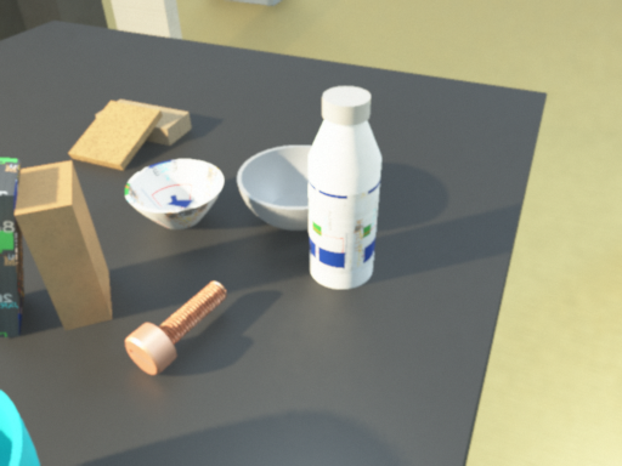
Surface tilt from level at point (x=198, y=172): 60 deg
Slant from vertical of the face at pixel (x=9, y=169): 74 deg
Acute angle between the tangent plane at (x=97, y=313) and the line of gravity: 0 deg
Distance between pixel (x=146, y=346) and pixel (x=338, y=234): 14.5 cm
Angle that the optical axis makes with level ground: 38 deg
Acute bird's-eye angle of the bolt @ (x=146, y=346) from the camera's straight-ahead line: 35 deg
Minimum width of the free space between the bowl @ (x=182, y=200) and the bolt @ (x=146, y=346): 7.6 cm
